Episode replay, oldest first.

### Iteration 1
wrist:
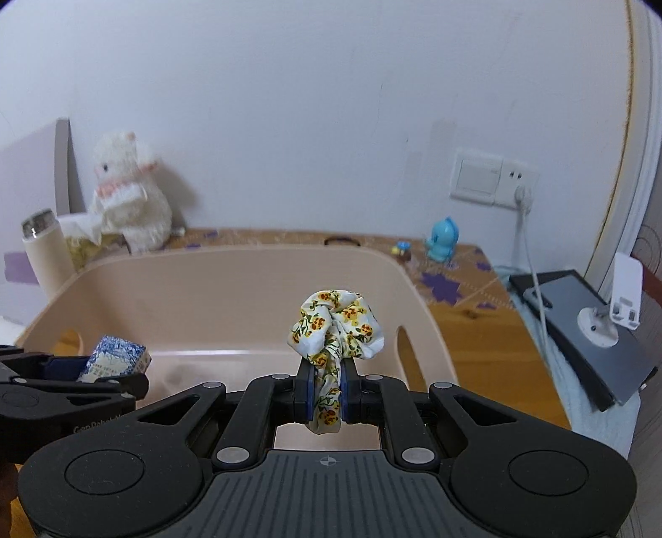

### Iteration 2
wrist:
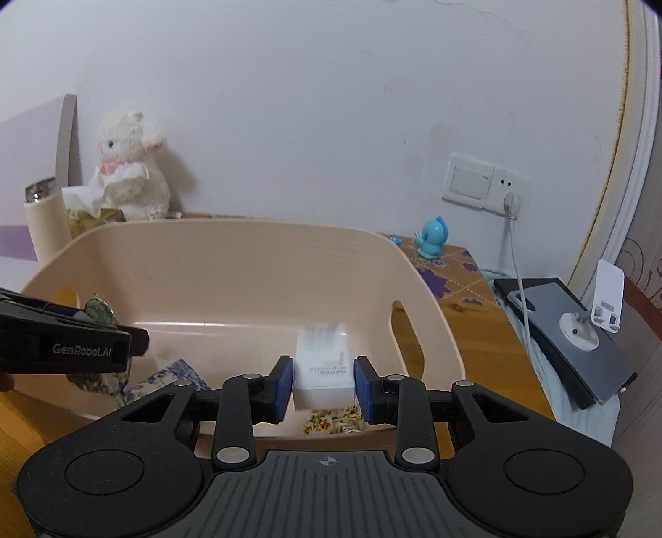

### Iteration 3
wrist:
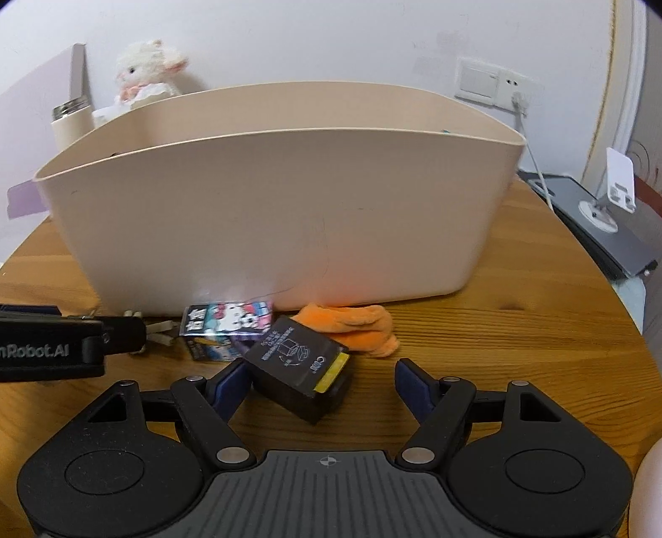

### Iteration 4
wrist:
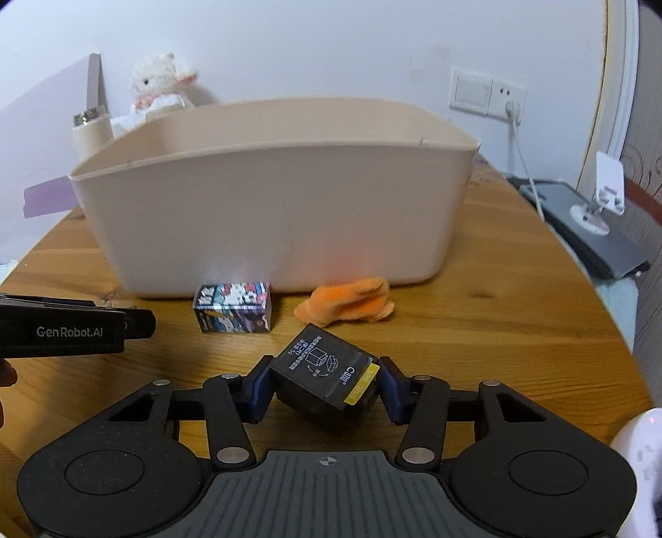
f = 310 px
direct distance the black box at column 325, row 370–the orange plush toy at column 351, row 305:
4 inches
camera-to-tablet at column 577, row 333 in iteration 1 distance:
15 inches
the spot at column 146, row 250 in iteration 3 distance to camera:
6 inches
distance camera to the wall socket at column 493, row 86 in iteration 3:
19 inches
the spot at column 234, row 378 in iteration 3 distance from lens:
4 inches
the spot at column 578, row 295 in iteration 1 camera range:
19 inches
